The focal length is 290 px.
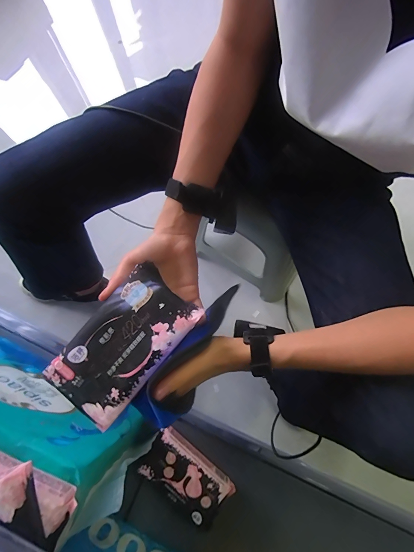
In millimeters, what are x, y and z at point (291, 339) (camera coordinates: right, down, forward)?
(99, 75, 347)

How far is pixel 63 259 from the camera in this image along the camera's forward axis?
0.58 m

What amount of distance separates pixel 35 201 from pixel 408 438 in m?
0.56

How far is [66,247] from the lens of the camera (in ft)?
1.79

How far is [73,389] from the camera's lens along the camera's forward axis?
1.062 ft

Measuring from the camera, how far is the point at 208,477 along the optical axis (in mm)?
578

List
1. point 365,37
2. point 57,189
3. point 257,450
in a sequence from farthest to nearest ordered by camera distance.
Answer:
point 257,450
point 57,189
point 365,37

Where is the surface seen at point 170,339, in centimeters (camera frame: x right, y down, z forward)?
(-4.0, 6.8, 31.9)

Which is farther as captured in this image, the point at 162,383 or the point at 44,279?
the point at 44,279

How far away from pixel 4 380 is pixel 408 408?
0.59 meters

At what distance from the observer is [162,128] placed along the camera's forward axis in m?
0.42

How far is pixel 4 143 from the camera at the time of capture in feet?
5.51

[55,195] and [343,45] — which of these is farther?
[55,195]

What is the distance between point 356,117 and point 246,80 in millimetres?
155

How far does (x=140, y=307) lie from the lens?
322 millimetres

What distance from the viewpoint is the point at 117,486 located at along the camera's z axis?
15.76 inches

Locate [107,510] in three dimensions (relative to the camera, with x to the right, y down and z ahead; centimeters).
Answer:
(-12.3, 29.0, 36.4)

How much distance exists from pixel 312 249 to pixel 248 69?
0.785 feet

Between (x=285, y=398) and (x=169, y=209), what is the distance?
19.37 inches

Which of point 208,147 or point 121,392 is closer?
point 121,392

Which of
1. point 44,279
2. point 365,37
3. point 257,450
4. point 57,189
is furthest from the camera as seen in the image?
point 257,450

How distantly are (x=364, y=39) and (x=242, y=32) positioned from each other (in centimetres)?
14.2

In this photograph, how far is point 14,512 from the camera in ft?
0.93
